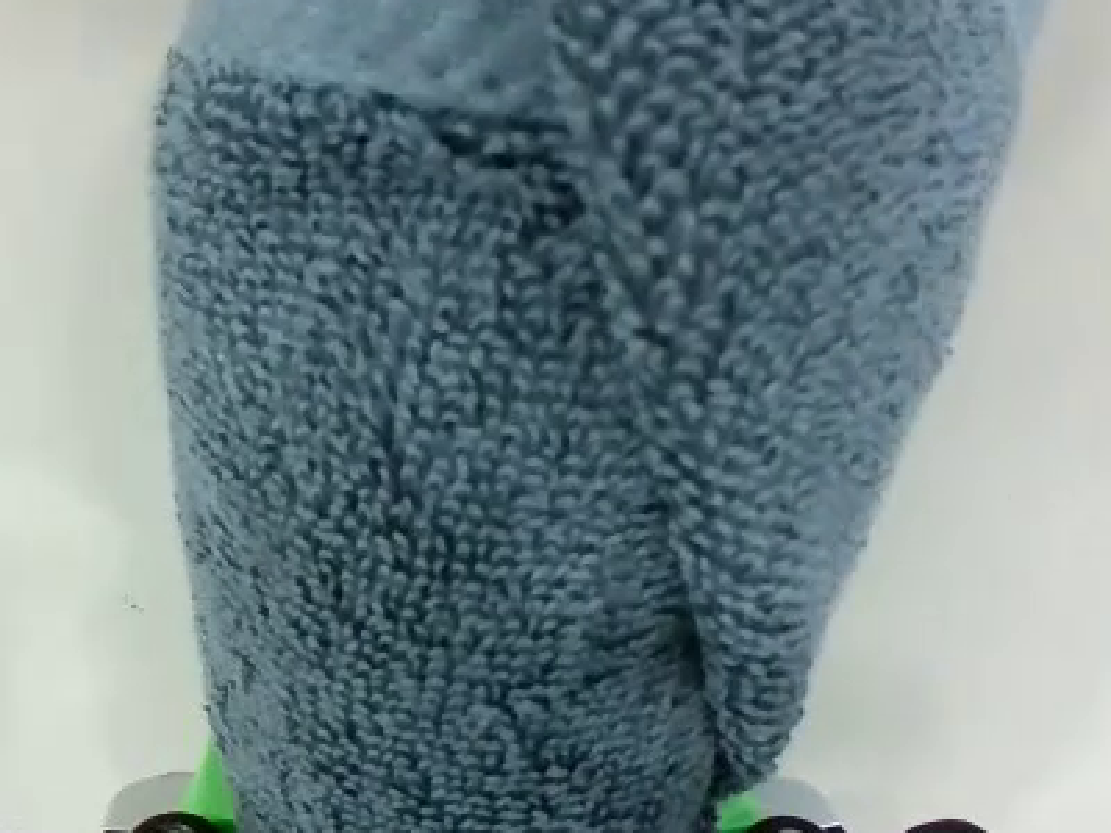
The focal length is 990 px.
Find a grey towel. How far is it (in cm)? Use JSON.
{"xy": [584, 118], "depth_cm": 6.3}
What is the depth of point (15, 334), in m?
0.14
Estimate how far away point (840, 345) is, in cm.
7.3
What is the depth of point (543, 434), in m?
0.07
